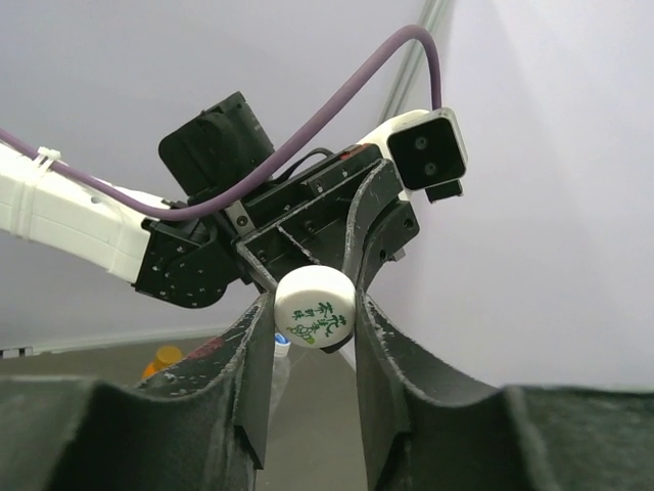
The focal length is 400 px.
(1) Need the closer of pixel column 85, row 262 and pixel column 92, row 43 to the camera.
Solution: pixel column 92, row 43
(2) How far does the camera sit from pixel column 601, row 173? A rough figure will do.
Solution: 60 cm
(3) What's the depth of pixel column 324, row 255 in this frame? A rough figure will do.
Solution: 20 cm
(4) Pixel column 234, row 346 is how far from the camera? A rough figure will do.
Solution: 9 cm
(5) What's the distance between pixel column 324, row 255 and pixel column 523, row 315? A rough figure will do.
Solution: 61 cm
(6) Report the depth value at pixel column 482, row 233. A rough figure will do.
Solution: 75 cm
